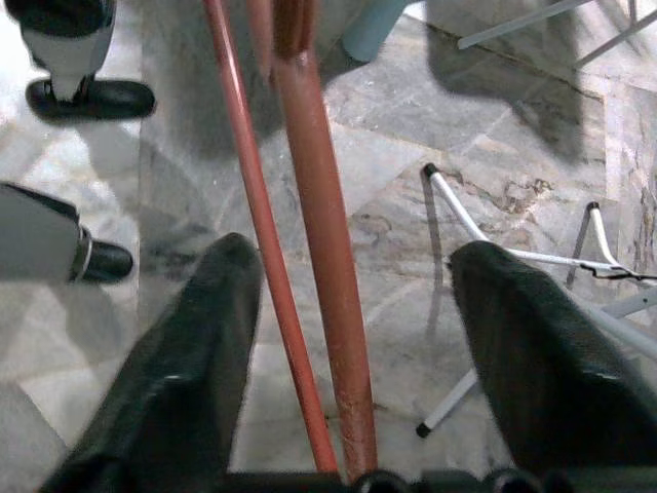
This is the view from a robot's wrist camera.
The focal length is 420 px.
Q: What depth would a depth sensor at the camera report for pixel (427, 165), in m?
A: 0.93 m
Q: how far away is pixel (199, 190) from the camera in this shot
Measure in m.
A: 0.75 m
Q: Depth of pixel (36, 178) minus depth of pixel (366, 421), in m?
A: 0.56 m
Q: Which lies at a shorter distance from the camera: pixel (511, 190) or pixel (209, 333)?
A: pixel (209, 333)
